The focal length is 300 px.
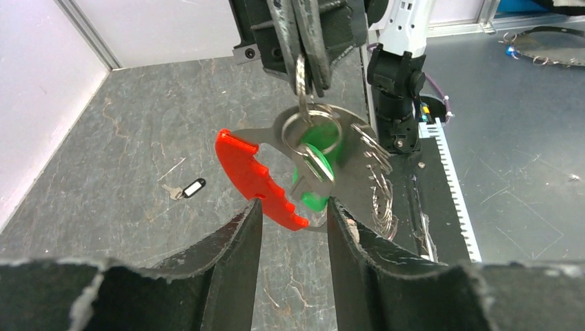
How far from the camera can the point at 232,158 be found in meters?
0.14

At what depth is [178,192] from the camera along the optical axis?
0.55 meters

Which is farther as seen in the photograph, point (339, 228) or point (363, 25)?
point (363, 25)

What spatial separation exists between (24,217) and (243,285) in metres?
0.71

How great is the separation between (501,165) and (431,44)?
358mm

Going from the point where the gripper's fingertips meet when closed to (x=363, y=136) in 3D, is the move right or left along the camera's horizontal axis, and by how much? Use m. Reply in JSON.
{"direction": "right", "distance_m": 0.028}

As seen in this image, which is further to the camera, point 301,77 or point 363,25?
point 363,25

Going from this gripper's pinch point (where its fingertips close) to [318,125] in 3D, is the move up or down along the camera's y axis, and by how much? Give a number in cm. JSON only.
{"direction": "up", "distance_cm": 3.4}

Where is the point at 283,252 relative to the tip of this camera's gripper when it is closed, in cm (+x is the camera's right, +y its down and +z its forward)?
(-2.0, 11.3, 30.7)

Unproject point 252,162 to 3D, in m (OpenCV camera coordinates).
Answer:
(-0.022, -0.002, 0.143)

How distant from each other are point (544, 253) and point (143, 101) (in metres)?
0.84

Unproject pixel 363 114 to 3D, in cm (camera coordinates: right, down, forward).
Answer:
(13.4, -10.4, 60.1)

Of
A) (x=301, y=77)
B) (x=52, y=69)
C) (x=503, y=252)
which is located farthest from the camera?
(x=52, y=69)

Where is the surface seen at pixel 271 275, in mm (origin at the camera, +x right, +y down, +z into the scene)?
(-38, 160, 438)

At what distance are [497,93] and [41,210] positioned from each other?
0.92 metres

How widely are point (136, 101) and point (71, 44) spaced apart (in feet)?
0.78

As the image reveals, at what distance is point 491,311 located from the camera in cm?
3.0

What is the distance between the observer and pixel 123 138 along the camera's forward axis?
26.34 inches

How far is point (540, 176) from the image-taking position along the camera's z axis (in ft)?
1.52

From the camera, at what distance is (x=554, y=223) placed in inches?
16.45

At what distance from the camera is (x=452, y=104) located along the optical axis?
0.58 meters

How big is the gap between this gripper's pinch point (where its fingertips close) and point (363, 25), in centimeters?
10.4

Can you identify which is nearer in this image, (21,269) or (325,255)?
(21,269)

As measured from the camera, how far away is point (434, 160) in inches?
20.02

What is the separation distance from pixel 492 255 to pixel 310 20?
1.443 ft

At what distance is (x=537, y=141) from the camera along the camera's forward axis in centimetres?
50.1

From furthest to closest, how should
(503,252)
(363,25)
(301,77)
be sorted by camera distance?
(503,252), (363,25), (301,77)
